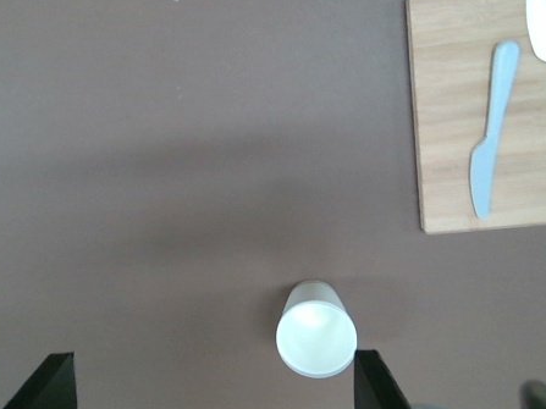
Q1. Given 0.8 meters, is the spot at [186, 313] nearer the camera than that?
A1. Yes

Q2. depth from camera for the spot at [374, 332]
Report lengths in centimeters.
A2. Approximately 54.3 centimeters

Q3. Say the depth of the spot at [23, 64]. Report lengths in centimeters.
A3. Approximately 49.2 centimeters

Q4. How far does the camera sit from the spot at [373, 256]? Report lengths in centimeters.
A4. Approximately 52.3 centimeters

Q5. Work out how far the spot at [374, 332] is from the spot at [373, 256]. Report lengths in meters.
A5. Approximately 0.089 meters

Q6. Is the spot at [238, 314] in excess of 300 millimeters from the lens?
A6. Yes

